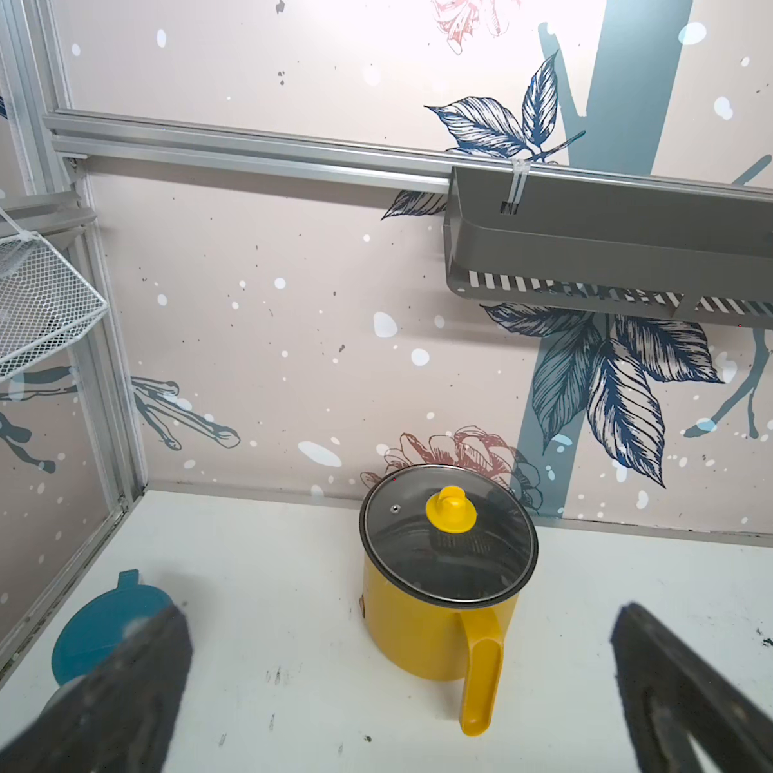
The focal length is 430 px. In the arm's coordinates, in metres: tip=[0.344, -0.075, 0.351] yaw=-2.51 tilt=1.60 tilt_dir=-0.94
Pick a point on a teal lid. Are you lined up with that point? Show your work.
Teal lid: pixel (104, 629)
Spot straight below the gripper: below the picture
Offset right in the picture ~ -0.207 m
Offset up in the picture ~ 0.171 m
Picture right, in the arm's axes = (cos(yaw), sin(yaw)) = (cos(-2.51), sin(-2.51)) = (-0.807, -0.590)
Picture up, in the arm's axes = (-sin(yaw), cos(yaw)) = (0.590, -0.807)
Move = offset right * picture right + offset up * picture up = -0.207 * (-0.807, -0.590) + 0.171 * (0.590, -0.807) = (0.268, -0.016) m
Target = tip + move = (0.344, -0.075) + (0.268, -0.016) = (0.612, -0.091) m
Length of the move = sqrt(0.268**2 + (-0.016)**2) = 0.268 m
Lined up (within 0.02 m)? 0.268 >= 0.02, so no
